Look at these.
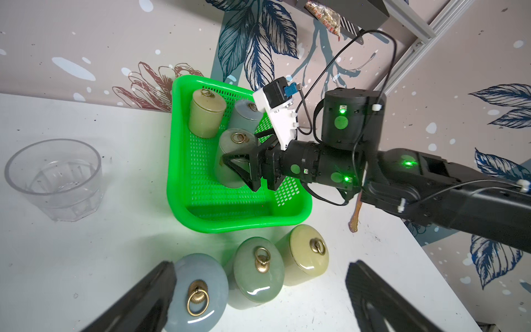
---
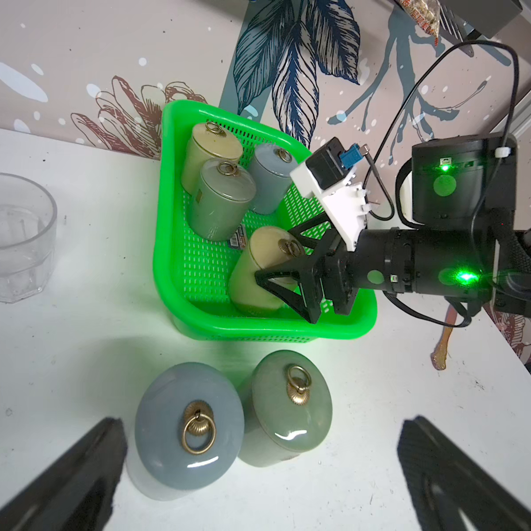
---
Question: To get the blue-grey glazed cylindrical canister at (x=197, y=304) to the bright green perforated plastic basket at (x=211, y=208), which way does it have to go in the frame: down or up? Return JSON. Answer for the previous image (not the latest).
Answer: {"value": "up"}

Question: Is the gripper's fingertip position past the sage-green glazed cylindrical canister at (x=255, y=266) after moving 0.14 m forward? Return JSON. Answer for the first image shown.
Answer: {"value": true}

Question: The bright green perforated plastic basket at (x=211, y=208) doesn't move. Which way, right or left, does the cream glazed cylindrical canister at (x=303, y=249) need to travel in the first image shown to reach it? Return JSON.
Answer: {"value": "left"}

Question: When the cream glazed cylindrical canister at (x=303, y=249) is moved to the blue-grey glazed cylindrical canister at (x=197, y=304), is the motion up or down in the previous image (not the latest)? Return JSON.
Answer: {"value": "down"}

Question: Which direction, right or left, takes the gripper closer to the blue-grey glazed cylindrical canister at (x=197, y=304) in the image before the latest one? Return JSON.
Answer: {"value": "left"}

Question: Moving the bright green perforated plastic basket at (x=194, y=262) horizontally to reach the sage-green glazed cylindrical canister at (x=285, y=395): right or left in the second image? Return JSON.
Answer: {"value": "right"}

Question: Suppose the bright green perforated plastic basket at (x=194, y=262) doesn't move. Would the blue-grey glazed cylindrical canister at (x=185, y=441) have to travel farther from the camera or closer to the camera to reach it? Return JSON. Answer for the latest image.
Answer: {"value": "farther"}

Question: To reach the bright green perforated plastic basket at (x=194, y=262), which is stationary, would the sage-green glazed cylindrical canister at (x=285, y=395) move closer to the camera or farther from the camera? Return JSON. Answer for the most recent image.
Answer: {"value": "farther"}

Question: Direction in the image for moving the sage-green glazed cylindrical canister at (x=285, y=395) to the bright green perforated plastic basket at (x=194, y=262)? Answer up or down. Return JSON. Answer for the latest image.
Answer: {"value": "up"}

